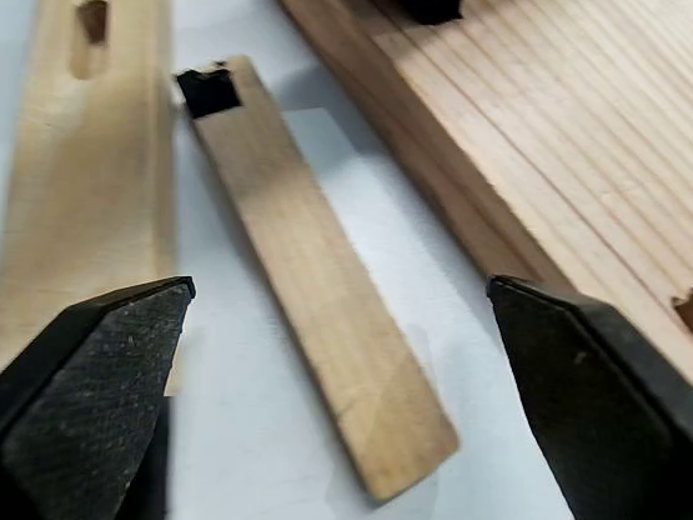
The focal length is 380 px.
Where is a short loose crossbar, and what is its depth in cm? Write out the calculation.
Position in the image: (304, 300)
Endpoints: (212, 63), (420, 480)
Size in the image = sqrt((420 - 212)^2 + (480 - 63)^2) = 466 px
Actual size ≈ 14.4 cm
Depth = focal length * actual size / size in the image = 380 * 14.4 / 466 = 11.7 cm
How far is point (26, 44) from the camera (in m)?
0.140
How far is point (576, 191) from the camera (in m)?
0.112
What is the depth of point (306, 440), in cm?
10.1
